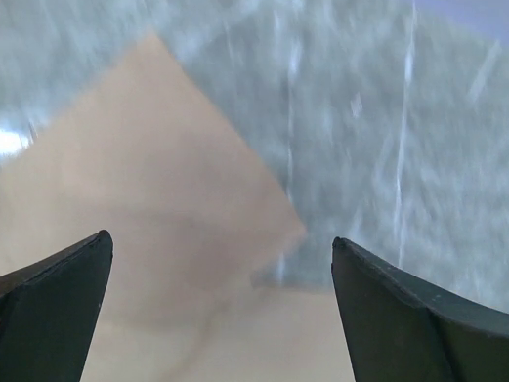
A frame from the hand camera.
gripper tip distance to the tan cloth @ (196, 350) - 0.16 metres.
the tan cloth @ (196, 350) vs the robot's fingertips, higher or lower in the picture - Lower.
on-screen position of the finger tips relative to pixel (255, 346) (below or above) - Above.
